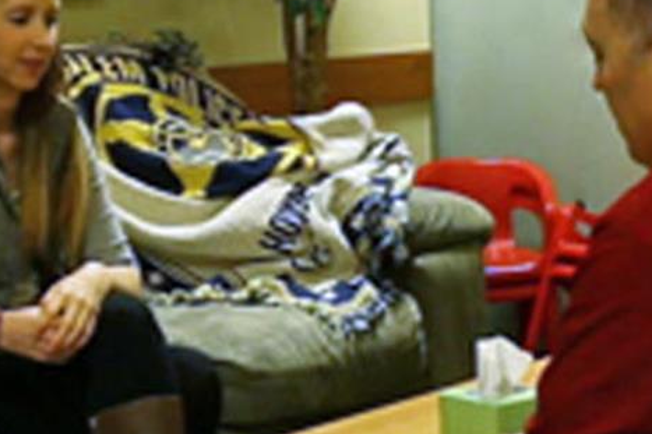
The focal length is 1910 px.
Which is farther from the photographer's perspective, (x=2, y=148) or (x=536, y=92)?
(x=536, y=92)

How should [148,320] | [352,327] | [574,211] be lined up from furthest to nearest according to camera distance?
[574,211], [352,327], [148,320]

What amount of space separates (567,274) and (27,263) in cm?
176

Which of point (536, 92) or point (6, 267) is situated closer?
point (6, 267)

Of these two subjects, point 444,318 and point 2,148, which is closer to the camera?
point 2,148

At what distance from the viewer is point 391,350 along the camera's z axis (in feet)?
11.8

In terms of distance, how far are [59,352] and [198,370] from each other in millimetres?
332

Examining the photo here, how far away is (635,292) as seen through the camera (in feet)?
5.05

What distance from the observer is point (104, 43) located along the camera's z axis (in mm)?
4087

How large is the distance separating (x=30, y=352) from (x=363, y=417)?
0.54 m

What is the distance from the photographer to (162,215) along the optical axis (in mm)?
3718

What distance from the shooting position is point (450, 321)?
388cm

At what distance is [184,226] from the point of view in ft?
12.2

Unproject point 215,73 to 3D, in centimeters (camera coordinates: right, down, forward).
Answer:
(-26, -34, 454)

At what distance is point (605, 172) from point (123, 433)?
2348mm

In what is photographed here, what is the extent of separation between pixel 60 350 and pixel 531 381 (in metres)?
0.72

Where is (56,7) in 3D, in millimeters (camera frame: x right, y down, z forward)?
(-439, -341, 3127)

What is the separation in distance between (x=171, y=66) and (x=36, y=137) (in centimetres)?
101

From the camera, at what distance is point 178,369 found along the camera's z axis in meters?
3.13

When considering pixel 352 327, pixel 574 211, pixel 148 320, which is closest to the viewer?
pixel 148 320

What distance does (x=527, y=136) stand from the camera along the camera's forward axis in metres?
5.13

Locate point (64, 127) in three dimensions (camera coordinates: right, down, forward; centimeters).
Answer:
(-43, -15, 313)

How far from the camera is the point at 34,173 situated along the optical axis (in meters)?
3.06
